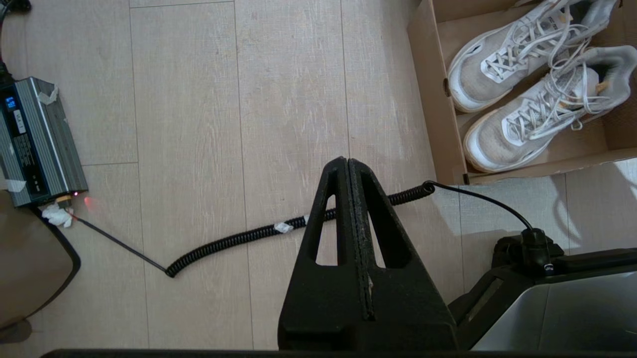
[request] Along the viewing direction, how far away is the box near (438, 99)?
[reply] 53.1 centimetres
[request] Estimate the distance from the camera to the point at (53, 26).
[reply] 61.6 centimetres
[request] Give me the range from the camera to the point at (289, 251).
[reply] 62.0 centimetres
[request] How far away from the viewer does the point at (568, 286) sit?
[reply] 38.2 centimetres
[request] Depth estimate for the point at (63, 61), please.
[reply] 61.6 centimetres
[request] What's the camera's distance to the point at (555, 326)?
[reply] 38.5 centimetres
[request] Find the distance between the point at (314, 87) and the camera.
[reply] 62.3 centimetres
